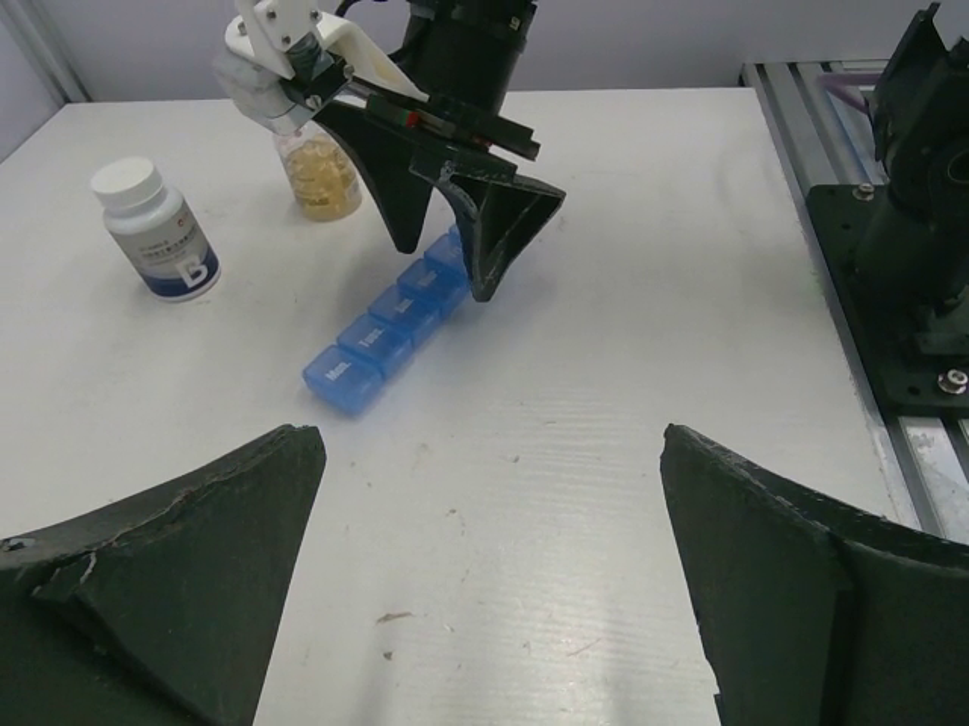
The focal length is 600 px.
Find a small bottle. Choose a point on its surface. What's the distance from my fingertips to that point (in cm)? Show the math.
Where the fingertips would meet: at (485, 441), depth ≈ 14.9 cm
Small bottle: at (149, 220), depth ≈ 36.8 cm
Ahead = object depth − fingertip depth = 36.8 − 14.9 = 21.9 cm
Right of the fingertips ≈ -21.0 cm
Down from the fingertips ≈ -11.1 cm
Straight-line distance = √(ahead² + right² + down²) = √(21.9² + (-21.0)² + (-11.1)²) = 32.3 cm
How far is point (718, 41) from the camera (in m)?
0.560
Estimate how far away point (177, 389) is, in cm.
36.5
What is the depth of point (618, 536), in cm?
28.5
